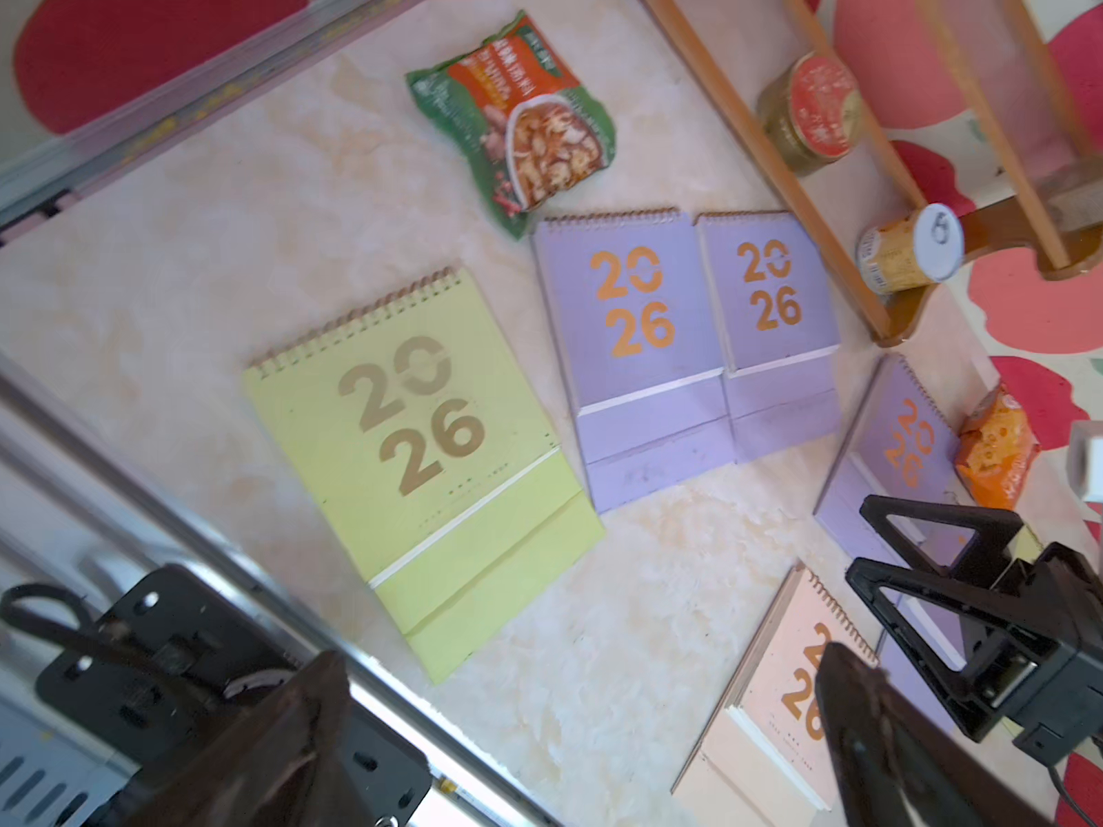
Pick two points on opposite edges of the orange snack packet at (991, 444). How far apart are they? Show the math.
Real size: about 8.7 cm
Edges: (961, 431), (1031, 462)
Size in the image = sqrt((1031 - 961)^2 + (462 - 431)^2) = 77 px
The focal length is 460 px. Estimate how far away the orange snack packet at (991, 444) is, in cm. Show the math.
Distance from the camera = focal length * real size / size in the image = 460 * 8.7 / 77 = 52.0 cm
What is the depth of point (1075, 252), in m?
0.40
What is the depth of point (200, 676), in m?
0.24
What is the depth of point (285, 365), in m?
0.27
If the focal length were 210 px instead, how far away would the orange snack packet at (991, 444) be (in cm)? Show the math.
Distance from the camera = focal length * real size / size in the image = 210 * 8.7 / 77 = 23.7 cm
